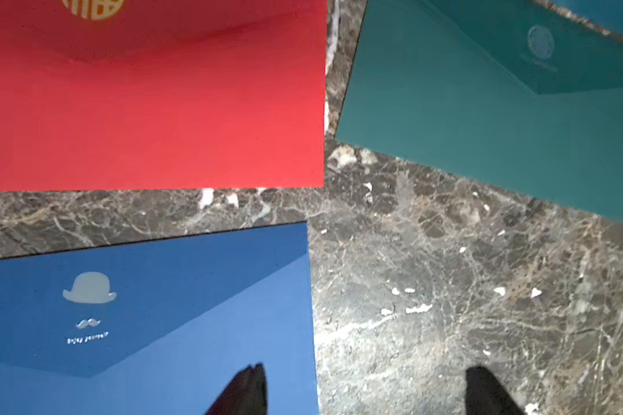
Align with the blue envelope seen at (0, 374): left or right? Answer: left
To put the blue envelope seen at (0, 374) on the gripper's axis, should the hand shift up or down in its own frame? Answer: down
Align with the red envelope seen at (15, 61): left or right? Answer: left
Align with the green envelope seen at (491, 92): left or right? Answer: right
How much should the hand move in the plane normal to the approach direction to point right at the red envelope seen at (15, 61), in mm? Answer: 157 millimeters left, then 46 millimeters up
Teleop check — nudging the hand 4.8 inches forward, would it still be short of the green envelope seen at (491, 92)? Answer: yes
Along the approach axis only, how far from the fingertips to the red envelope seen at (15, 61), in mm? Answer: roughly 119 millimeters
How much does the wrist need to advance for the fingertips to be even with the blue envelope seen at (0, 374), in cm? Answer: roughly 6.4 centimeters
